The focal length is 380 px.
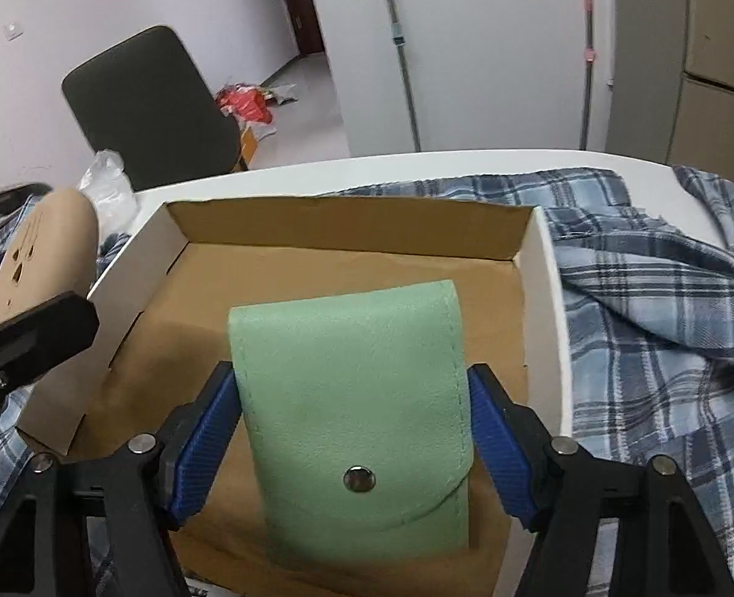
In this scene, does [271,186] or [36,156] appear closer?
[271,186]

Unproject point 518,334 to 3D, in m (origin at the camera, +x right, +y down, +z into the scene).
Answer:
(0.073, 0.018, 0.173)

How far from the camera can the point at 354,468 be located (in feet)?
0.345

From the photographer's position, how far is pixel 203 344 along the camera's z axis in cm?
19.9

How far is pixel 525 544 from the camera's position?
0.100 metres

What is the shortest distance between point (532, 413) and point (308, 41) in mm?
4162

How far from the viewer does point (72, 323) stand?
85 millimetres

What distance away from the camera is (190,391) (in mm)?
180

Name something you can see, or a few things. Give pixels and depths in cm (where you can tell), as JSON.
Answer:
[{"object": "white table", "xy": [382, 168], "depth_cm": 29.8}, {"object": "box", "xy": [351, 239], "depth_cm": 21.8}, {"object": "green snap pouch", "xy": [357, 412], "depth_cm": 10.7}, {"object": "blue plaid shirt", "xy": [690, 350]}]

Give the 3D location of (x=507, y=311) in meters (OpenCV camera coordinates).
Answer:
(0.071, 0.007, 0.183)

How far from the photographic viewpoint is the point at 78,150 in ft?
4.303

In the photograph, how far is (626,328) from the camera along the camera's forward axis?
165 mm

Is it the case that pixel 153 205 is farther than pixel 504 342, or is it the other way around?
pixel 153 205

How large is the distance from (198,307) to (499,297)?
174mm

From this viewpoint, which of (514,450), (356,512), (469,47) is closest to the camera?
(514,450)

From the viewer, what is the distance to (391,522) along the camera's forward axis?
103 mm

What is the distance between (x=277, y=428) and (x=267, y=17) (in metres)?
3.769

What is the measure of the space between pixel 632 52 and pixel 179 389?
1.215m
